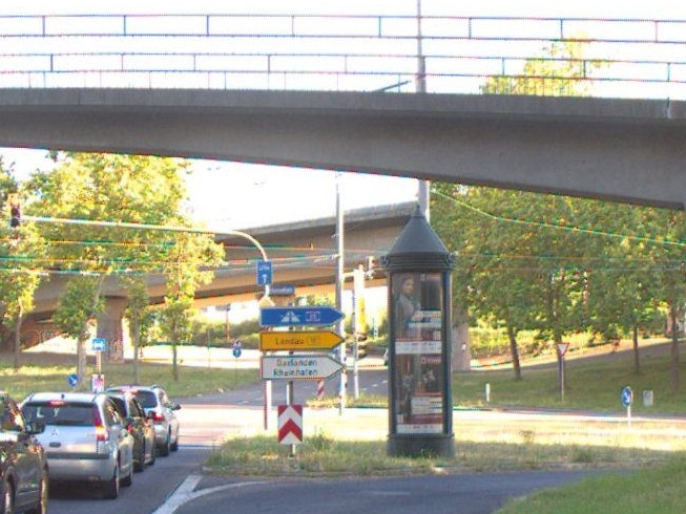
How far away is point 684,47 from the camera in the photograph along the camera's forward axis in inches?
1081

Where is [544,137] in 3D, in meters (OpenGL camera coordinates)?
(3.41, 1.92, -29.12)

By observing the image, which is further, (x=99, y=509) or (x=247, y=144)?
(x=247, y=144)

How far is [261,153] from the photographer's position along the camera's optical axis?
30235 mm

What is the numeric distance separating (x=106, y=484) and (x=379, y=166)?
26.3 feet

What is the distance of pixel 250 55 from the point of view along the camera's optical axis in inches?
1305

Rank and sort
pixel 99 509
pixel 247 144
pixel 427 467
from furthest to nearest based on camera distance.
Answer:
pixel 427 467 → pixel 247 144 → pixel 99 509

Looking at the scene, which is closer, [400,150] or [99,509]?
[99,509]

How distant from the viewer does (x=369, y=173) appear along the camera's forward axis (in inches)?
1221

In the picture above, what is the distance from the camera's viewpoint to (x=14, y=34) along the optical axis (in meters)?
30.1

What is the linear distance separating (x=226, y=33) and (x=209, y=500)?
354 inches

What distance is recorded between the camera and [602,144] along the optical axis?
28853 millimetres

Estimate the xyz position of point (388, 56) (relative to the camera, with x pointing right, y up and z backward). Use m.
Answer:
(0.85, 3.60, -32.39)

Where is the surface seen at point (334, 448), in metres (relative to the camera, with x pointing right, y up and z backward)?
(-0.19, -4.20, -38.85)

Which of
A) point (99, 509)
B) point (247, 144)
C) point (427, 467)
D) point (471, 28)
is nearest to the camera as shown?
point (99, 509)

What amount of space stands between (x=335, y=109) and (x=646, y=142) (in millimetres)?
5298

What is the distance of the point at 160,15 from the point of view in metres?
29.5

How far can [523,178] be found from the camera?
2912 centimetres

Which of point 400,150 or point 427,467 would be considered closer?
point 400,150

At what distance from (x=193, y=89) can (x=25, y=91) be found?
3088 mm

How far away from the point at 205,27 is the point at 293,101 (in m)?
2.03

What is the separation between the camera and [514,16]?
28111 millimetres

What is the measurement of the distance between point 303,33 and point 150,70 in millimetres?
2755
